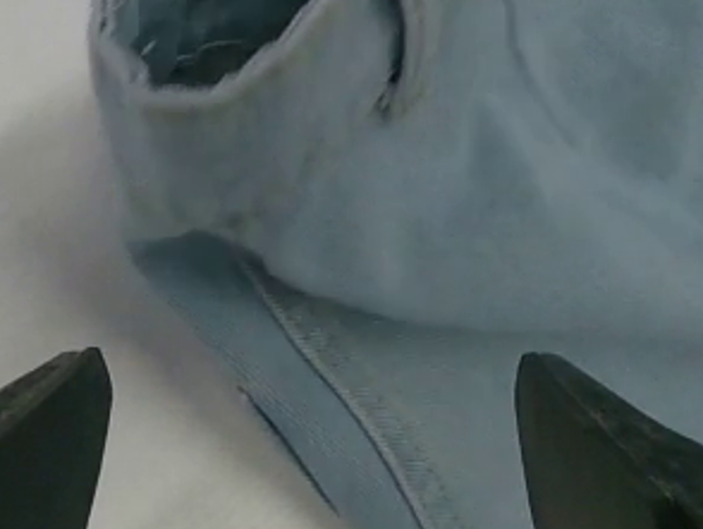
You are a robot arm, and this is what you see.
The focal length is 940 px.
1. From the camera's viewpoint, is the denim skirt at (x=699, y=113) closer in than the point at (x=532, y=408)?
nope
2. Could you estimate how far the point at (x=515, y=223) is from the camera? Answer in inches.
9.5
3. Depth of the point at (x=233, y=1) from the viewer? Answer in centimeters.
22.5
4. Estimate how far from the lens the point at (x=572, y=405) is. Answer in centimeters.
11.9
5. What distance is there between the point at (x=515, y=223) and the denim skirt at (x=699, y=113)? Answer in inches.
2.9
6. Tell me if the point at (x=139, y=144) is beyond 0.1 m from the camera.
yep
